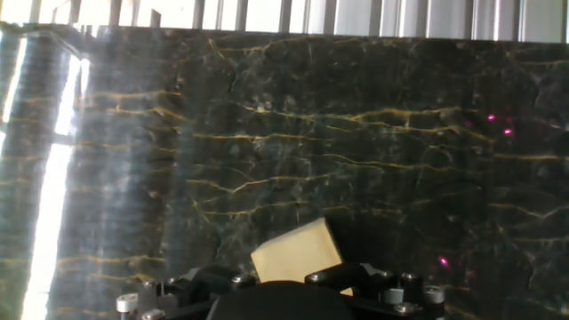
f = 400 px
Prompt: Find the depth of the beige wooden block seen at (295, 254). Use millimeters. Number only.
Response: 279

